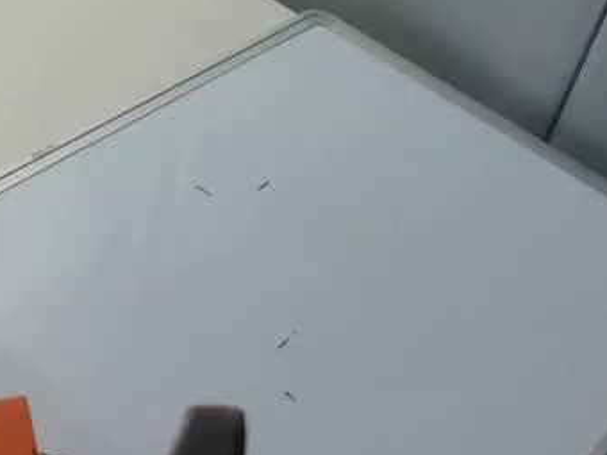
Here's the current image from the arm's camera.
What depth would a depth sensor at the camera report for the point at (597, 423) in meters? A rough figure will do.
0.65
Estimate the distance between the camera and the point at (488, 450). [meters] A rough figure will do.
0.62
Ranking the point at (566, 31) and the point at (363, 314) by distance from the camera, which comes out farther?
point at (566, 31)
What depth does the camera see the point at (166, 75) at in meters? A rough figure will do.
0.82
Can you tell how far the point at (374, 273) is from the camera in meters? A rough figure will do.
0.70
